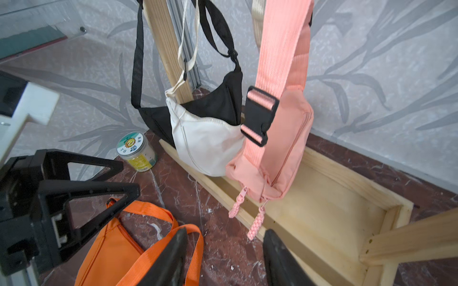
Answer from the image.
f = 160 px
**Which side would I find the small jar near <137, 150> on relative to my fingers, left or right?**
left

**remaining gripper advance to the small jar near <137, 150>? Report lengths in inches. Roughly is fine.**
13 inches ahead.

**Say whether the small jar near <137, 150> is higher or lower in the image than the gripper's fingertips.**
In the image, the small jar near <137, 150> appears higher than the gripper's fingertips.

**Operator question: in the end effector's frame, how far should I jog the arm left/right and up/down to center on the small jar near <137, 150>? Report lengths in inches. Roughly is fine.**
Move the gripper 9 inches to the left and 5 inches down.

